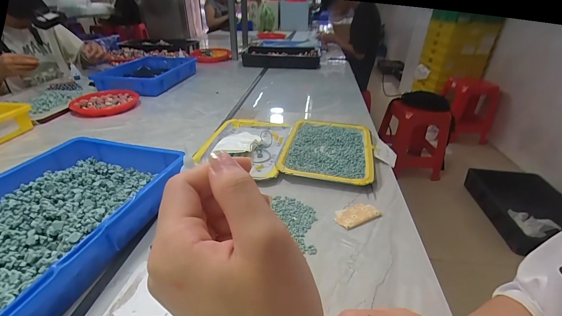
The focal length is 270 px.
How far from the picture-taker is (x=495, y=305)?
0.28 metres

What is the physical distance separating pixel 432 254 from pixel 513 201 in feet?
3.14

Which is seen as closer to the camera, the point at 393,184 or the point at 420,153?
the point at 393,184

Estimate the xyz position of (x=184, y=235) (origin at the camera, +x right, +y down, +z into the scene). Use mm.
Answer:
(-39, 31, 108)

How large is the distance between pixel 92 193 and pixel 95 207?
5.7cm

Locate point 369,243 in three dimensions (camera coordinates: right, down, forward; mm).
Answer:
(128, 124, 388)

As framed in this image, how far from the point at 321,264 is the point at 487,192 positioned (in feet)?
6.91

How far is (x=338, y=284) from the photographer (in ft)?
1.08

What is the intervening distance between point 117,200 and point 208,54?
1.50 metres

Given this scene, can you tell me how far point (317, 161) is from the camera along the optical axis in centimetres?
56.9

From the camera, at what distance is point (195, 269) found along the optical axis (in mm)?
101

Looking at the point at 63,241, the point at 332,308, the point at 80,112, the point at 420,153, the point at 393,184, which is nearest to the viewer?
the point at 332,308

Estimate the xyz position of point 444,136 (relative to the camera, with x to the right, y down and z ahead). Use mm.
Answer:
(1320, -175, 2150)

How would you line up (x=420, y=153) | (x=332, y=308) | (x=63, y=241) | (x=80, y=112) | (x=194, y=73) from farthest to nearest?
(x=420, y=153), (x=194, y=73), (x=80, y=112), (x=63, y=241), (x=332, y=308)

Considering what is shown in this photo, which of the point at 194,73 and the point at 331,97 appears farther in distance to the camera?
the point at 194,73

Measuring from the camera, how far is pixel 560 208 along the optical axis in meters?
1.71

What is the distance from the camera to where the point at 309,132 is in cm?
68.9

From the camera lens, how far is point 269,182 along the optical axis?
1.652ft

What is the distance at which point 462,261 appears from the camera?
1335mm

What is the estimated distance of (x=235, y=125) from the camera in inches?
28.62

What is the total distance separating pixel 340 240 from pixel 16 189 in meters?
0.52

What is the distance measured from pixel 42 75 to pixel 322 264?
5.145ft

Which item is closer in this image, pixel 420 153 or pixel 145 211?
pixel 145 211
